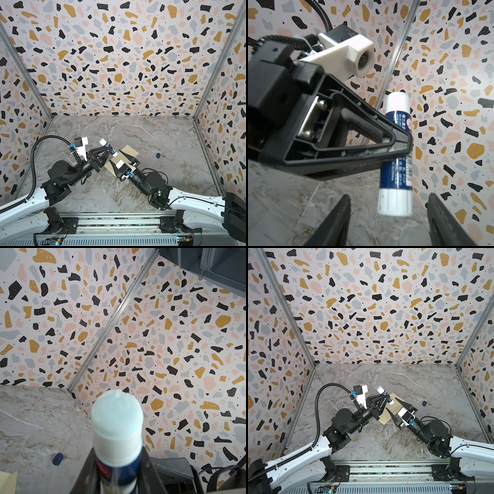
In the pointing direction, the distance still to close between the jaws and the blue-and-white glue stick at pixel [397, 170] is 0.01 meters.
